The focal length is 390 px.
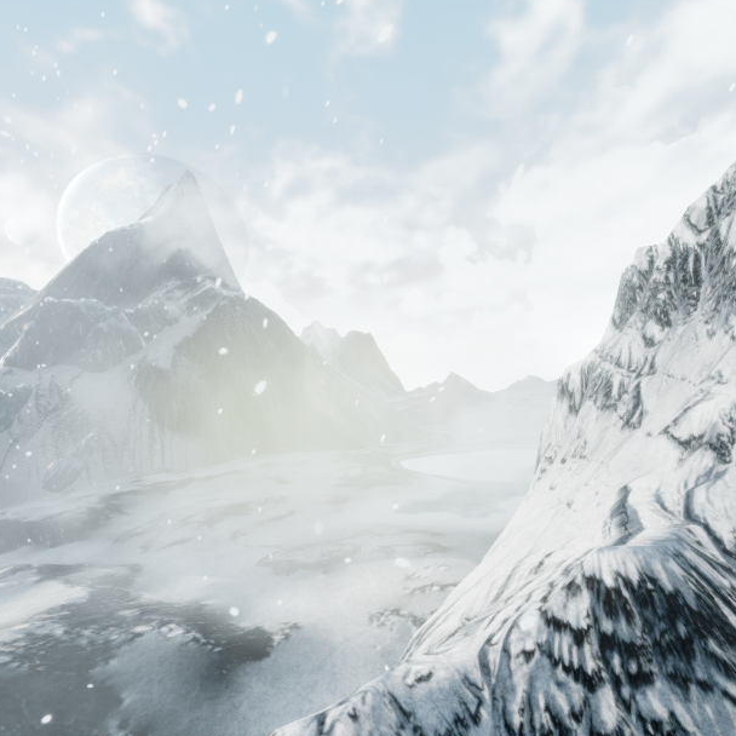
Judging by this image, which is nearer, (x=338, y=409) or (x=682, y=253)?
(x=682, y=253)

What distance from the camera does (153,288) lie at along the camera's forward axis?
33542mm

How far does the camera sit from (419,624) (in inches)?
138

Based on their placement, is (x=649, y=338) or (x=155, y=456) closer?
(x=649, y=338)

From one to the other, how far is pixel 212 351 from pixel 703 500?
22.9m

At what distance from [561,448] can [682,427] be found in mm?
1296

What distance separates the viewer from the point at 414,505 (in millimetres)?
8787

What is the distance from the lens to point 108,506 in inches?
396

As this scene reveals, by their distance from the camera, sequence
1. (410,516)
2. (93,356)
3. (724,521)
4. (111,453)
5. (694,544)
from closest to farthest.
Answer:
(694,544) → (724,521) → (410,516) → (111,453) → (93,356)

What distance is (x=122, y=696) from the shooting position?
2.74 m

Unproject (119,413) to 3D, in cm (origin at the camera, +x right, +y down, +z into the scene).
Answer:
(-1133, 211, 1767)

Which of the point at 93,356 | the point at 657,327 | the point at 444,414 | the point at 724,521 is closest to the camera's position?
the point at 724,521

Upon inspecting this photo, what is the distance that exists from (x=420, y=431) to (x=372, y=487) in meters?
12.3

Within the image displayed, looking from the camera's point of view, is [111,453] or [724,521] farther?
[111,453]

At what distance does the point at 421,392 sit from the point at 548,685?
5686cm

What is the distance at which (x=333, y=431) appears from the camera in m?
20.9

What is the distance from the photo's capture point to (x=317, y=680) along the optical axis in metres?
3.00

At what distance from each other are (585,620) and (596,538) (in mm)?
645

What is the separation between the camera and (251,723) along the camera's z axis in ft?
8.61

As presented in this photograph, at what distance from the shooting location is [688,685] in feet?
4.38

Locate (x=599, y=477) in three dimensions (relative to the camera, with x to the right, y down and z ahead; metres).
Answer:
(1.58, 0.75, 2.62)

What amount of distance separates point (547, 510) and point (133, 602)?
4.76 m

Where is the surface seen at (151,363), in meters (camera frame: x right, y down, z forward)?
(-11.63, -0.18, 20.90)
